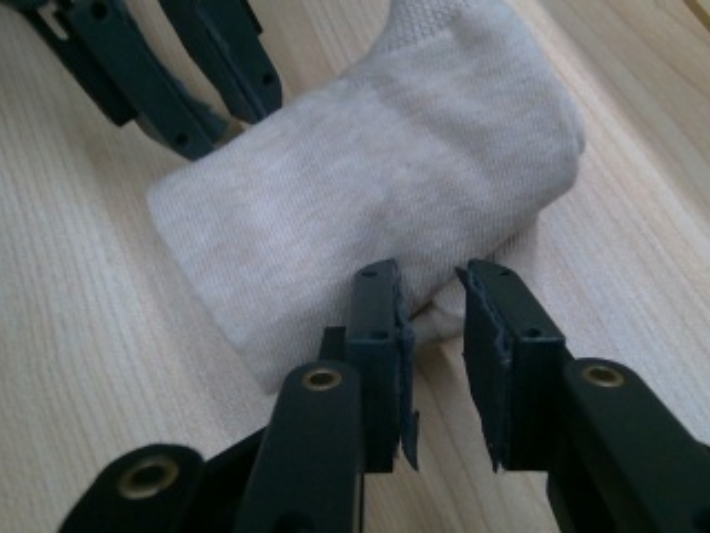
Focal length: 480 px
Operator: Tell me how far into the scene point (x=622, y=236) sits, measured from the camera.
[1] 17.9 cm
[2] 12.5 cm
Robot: 2
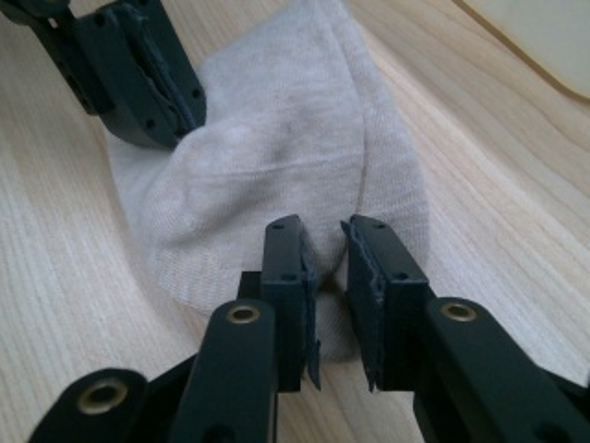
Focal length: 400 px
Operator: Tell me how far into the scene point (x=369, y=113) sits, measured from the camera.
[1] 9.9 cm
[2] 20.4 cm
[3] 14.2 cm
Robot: 1
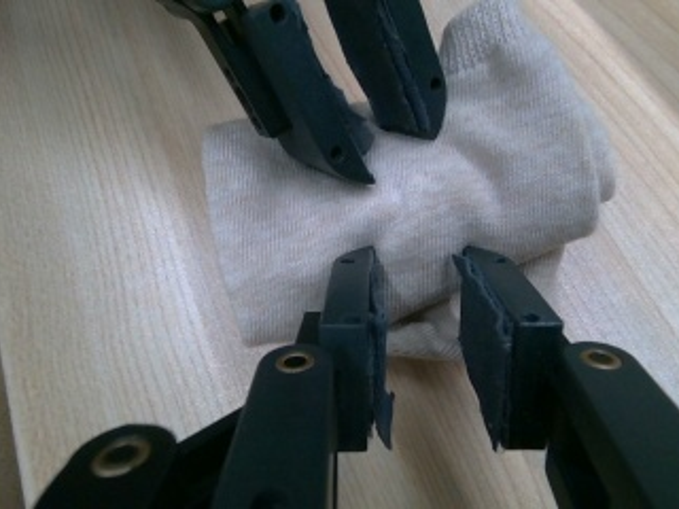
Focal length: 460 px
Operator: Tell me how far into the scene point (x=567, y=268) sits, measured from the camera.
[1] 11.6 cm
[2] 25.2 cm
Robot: 1
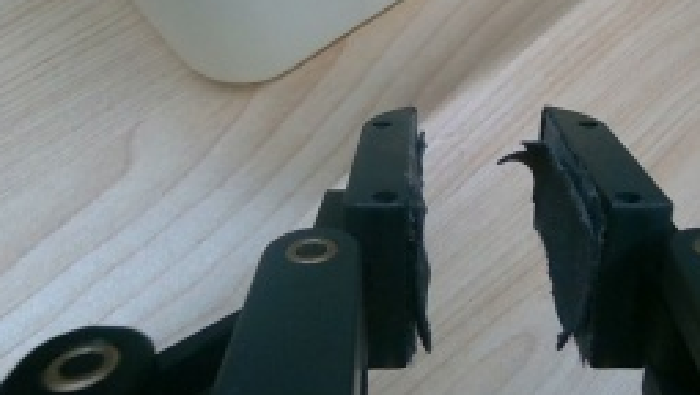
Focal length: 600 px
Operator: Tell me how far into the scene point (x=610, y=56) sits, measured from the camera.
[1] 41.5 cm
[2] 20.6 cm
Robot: 2
